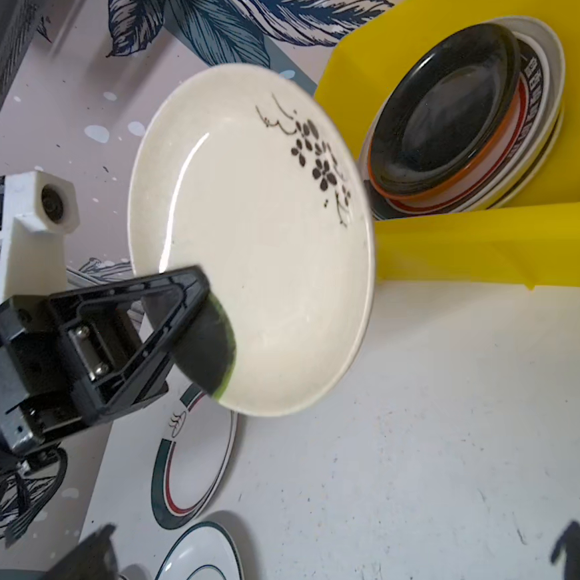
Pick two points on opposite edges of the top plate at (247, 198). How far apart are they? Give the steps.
Real size ≈ 14.5 cm
Opposite edges: (174, 92), (340, 378)
Size in the image = sqrt((340 - 174)^2 + (378 - 92)^2) = 331 px
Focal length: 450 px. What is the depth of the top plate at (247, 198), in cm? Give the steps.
Distance = focal length * real size / size in the image = 450 * 14.5 / 331 = 19.7 cm
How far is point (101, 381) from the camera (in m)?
0.225
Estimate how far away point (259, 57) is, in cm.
56.2
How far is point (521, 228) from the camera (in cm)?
23.1
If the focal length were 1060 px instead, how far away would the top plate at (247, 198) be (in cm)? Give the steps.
Distance = focal length * real size / size in the image = 1060 * 14.5 / 331 = 46.4 cm
